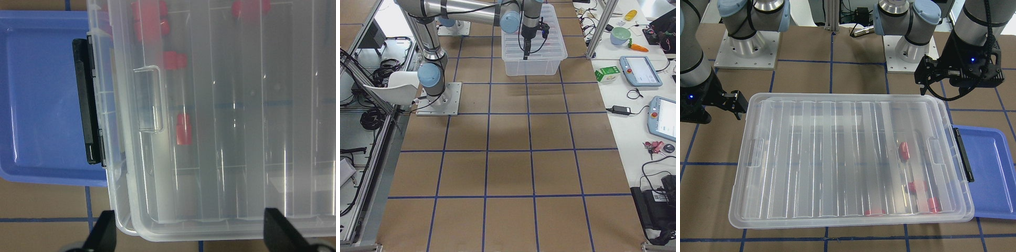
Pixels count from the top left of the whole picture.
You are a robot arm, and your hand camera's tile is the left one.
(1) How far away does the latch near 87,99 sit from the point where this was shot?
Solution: 33.7 centimetres from the camera.
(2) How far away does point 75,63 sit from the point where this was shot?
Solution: 33.2 centimetres from the camera.
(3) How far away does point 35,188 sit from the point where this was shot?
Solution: 52.6 centimetres from the camera.
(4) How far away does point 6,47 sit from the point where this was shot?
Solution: 47.9 centimetres from the camera.
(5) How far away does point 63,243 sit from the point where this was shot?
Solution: 54.6 centimetres from the camera.
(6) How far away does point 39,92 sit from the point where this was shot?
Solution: 49.1 centimetres from the camera.
